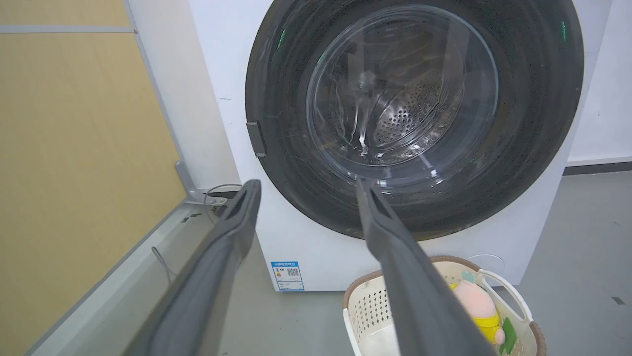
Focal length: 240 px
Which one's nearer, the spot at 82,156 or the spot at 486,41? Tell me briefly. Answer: The spot at 486,41 sits closer.
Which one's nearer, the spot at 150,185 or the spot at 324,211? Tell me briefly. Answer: The spot at 324,211 sits closer.
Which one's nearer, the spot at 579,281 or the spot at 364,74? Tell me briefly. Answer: The spot at 364,74 sits closer.
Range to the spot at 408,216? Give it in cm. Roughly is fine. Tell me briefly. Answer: I'd estimate 45 cm.
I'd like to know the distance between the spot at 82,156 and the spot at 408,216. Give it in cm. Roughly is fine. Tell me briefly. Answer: My estimate is 89 cm.
